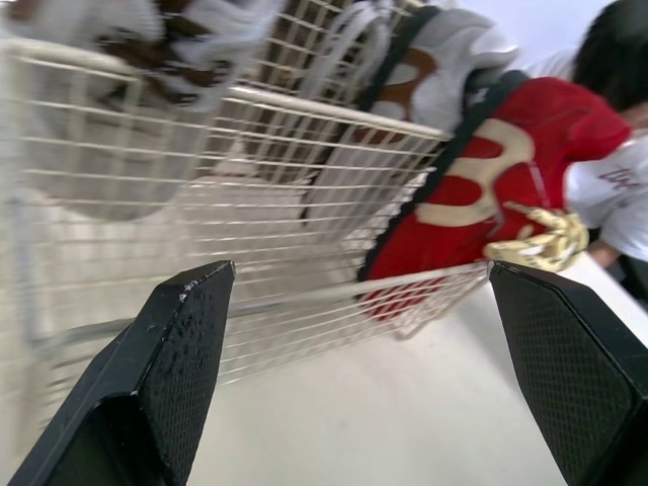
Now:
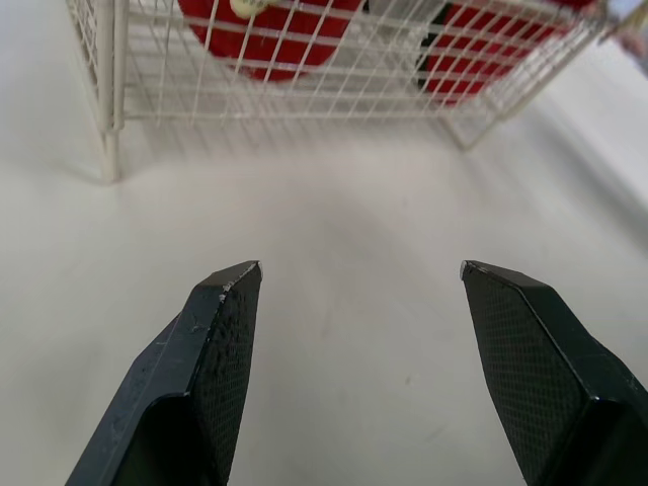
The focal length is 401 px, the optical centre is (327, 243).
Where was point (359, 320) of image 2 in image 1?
out of view
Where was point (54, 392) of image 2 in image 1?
out of view
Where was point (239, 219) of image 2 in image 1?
out of view
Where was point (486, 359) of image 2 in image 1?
on the gripper
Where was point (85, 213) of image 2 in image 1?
out of view
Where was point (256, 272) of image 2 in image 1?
on the gripper
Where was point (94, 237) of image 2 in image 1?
out of view
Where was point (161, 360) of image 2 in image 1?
on the gripper
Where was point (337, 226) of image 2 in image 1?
out of view
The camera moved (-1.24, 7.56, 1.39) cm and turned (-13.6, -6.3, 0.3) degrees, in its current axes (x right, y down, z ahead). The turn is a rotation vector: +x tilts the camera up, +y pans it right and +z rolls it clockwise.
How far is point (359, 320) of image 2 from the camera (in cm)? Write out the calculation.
Match in image 1: out of view, so can't triangulate
Depth ≈ 15.8 cm
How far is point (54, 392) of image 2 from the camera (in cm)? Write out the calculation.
Match in image 1: out of view, so can't triangulate
Depth ≈ 10.7 cm
